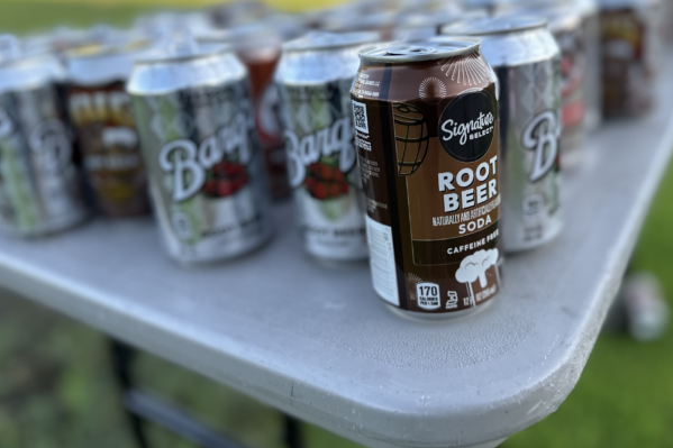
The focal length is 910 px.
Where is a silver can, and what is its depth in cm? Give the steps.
Location: (526, 125)
Edge pixels: (515, 15), (535, 246)
Span in pixels = √((535 − 515)² + (246 − 15)²) = 232 px
Real span ≈ 11.9 cm
Distance from the camera = focal length × real span ÷ span in pixels = 910 × 11.9 ÷ 232 = 46.7 cm
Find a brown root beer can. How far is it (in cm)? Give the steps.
Location: (430, 173)
Edge pixels: (421, 43), (439, 317)
Span in pixels = √((439 − 421)² + (317 − 43)²) = 275 px
Real span ≈ 12.2 cm
Distance from the camera = focal length × real span ÷ span in pixels = 910 × 12.2 ÷ 275 = 40.4 cm
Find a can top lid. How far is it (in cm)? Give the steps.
Location: (418, 51)
Edge pixels: (360, 55), (479, 45)
Span in pixels = √((479 − 360)² + (55 − 45)²) = 119 px
Real span ≈ 5.3 cm
Distance from the camera = focal length × real span ÷ span in pixels = 910 × 5.3 ÷ 119 = 40.5 cm
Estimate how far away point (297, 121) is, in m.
0.470
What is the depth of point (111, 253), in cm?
54.1
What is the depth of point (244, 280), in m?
0.493
